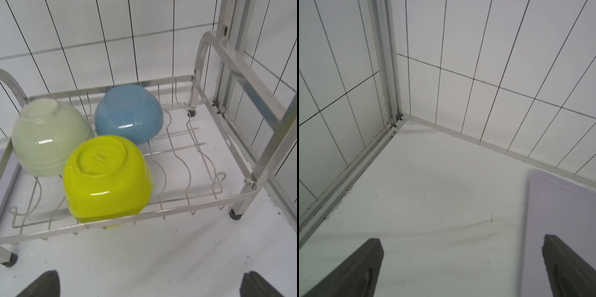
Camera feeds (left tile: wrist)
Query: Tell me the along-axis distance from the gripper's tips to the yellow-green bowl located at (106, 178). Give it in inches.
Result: 4.3
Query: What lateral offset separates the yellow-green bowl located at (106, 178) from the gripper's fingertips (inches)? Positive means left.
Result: +1.9
